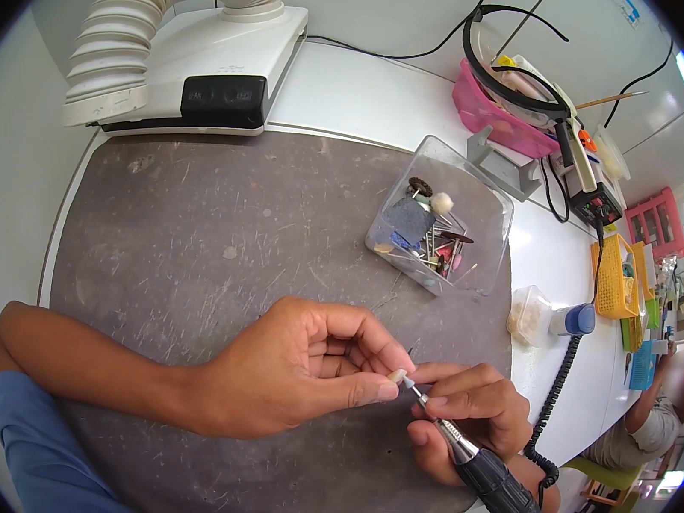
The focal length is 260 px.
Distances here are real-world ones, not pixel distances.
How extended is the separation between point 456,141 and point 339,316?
0.262m

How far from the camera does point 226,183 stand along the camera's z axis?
0.204 meters

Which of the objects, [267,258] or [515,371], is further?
[515,371]

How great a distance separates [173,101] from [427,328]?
0.957ft

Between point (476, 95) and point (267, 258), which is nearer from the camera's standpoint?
point (267, 258)

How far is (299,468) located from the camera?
0.513ft

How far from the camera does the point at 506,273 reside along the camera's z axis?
9.32 inches

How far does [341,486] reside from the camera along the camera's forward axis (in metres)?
0.157

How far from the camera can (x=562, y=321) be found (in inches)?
8.46

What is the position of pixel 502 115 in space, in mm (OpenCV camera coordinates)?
(189, -169, 235)

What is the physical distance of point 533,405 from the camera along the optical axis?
0.215m

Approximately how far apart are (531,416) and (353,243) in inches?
11.66

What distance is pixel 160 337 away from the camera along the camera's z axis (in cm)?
16.0

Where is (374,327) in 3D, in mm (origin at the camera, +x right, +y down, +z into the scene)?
(18, 40, 143)

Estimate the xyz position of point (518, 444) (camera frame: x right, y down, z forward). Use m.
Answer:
(0.107, 0.110, 0.099)

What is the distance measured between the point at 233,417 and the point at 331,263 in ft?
0.437

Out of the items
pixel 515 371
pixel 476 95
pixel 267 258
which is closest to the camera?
pixel 267 258

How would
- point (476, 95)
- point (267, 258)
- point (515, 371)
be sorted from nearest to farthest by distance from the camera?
point (267, 258), point (515, 371), point (476, 95)

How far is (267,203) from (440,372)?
18.0 cm

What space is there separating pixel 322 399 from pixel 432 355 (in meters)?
0.121

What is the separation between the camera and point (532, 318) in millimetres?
230

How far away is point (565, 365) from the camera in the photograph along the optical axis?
0.744ft
